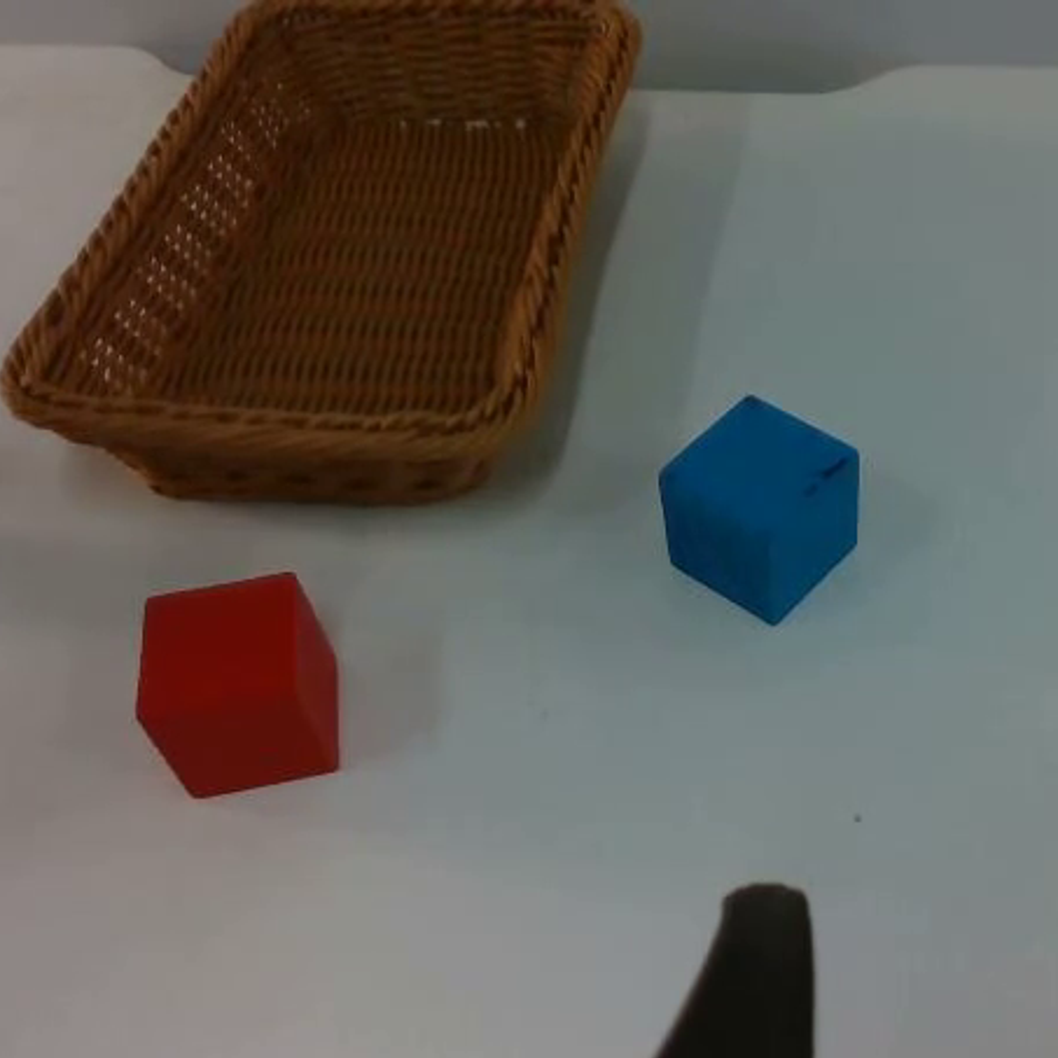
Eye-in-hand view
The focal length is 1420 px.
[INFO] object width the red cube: 0.07 meters
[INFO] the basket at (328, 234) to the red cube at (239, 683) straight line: 0.29 meters
